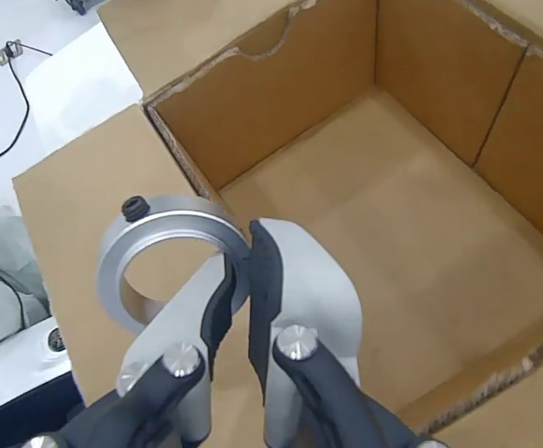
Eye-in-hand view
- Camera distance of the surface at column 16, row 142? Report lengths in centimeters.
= 142.7
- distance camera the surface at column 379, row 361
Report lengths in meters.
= 0.344
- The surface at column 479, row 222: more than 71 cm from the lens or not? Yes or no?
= No
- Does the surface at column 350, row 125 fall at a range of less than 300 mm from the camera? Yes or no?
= No
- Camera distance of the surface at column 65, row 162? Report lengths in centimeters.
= 29.9
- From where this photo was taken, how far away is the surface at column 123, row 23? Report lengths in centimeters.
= 35.0
